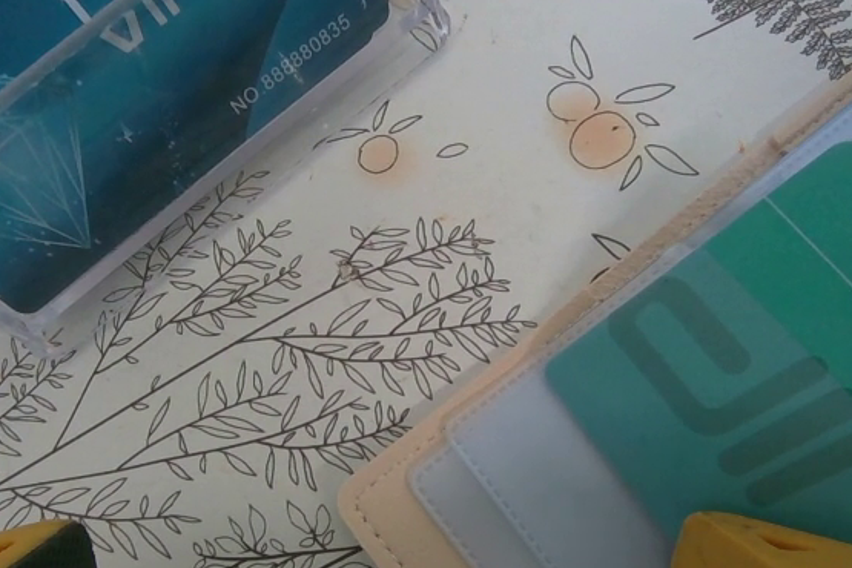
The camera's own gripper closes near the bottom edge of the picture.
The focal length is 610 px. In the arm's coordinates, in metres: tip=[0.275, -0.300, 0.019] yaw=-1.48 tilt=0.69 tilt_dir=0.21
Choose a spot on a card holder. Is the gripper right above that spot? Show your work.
Card holder: pixel (499, 492)
Going straight down, the gripper lands at: (389, 538)
Gap right in the picture ~ 0.020 m
Gap up in the picture ~ 0.007 m
Picture right, in the arm's axes = (cos(yaw), sin(yaw)) = (cos(-1.48), sin(-1.48)) = (0.091, -0.996)
Picture up, in the arm's axes = (-sin(yaw), cos(yaw)) = (0.996, 0.091)
Move = gap right * picture right + gap up * picture up = 0.020 * (0.091, -0.996) + 0.007 * (0.996, 0.091) = (0.009, -0.019) m
Target = tip + move = (0.275, -0.300) + (0.009, -0.019) = (0.284, -0.319) m
Length of the move = sqrt(0.009**2 + (-0.019)**2) = 0.021 m
Lined up (within 0.02 m)? 0.021 >= 0.02, so no
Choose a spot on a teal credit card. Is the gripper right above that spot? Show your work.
Teal credit card: pixel (745, 369)
Going straight down, the gripper lands at: (389, 538)
Gap right in the picture ~ 0.056 m
Gap up in the picture ~ 0.025 m
Picture right, in the arm's axes = (cos(yaw), sin(yaw)) = (cos(-1.48), sin(-1.48)) = (0.091, -0.996)
Picture up, in the arm's axes = (-sin(yaw), cos(yaw)) = (0.996, 0.091)
Move = gap right * picture right + gap up * picture up = 0.056 * (0.091, -0.996) + 0.025 * (0.996, 0.091) = (0.030, -0.054) m
Target = tip + move = (0.275, -0.300) + (0.030, -0.054) = (0.305, -0.354) m
Length of the move = sqrt(0.030**2 + (-0.054)**2) = 0.062 m
Lined up (within 0.02 m)? 0.062 >= 0.02, so no
